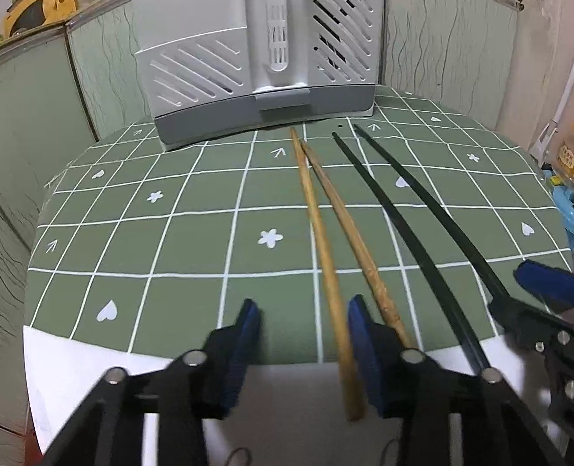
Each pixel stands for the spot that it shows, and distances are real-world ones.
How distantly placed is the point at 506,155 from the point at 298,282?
0.28 m

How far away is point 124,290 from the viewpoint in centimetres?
14.0

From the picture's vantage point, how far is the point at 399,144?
234 millimetres

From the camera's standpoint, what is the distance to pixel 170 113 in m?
0.23

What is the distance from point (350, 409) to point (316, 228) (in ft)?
0.33

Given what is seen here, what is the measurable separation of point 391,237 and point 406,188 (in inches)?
2.08

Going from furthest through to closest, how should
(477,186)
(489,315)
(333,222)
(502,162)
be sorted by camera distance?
(502,162)
(477,186)
(333,222)
(489,315)

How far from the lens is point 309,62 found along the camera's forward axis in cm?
22.9

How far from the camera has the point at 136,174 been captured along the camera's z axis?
231 mm

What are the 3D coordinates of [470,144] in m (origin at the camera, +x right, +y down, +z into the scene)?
(0.199, -0.099, 0.241)

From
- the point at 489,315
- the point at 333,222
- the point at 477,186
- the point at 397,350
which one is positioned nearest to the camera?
the point at 397,350

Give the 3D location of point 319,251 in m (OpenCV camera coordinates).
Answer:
(0.018, 0.010, 0.152)

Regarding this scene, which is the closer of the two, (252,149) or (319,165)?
(319,165)

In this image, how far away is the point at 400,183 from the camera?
0.19 m

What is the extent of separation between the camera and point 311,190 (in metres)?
0.19

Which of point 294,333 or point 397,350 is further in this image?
point 294,333

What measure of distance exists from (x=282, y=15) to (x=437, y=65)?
0.60m

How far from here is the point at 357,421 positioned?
0.09 meters

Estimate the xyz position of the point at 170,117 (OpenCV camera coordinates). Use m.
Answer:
(-0.113, -0.111, 0.231)

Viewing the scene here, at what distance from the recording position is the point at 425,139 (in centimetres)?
24.5

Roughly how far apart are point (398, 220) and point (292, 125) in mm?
161

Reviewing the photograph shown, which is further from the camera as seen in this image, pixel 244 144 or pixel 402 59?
pixel 402 59

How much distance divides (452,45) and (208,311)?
81.1 cm
